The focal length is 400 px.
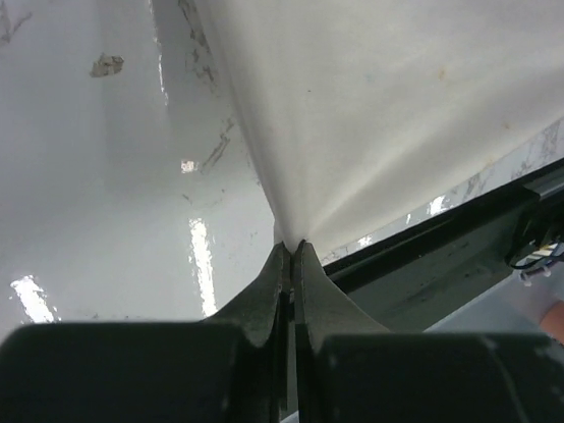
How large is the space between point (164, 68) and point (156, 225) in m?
0.066

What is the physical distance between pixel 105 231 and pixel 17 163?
4.1 cm

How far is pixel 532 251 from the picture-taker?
17.01 inches

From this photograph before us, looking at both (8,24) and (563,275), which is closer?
(8,24)

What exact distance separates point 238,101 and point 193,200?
0.156 feet

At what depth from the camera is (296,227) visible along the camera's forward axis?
0.509ft

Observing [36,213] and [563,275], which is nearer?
[36,213]

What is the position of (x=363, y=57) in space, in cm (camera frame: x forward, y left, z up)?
(18.0, -3.8, 7.1)

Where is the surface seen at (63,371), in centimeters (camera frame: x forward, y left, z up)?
(3.3, 1.7, -1.3)

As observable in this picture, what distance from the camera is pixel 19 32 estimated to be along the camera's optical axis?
0.115 metres

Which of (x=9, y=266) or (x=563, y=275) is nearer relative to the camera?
(x=9, y=266)

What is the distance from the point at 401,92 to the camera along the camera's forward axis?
203 mm

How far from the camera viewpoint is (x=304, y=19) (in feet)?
0.507

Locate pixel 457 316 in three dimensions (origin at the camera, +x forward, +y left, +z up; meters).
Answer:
(0.432, -0.193, -0.115)

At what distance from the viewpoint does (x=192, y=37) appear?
0.140 m

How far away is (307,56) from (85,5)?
83 mm

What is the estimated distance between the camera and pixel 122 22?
0.127 m

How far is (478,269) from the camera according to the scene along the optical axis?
39.7 cm

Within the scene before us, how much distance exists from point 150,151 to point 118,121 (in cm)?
1.6

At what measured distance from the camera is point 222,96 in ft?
0.517

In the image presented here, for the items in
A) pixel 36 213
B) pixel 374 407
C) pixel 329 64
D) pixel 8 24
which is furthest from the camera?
pixel 329 64

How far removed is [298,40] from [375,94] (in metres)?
0.055

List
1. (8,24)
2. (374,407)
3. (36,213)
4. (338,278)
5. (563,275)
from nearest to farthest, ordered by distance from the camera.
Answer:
(374,407)
(8,24)
(36,213)
(338,278)
(563,275)
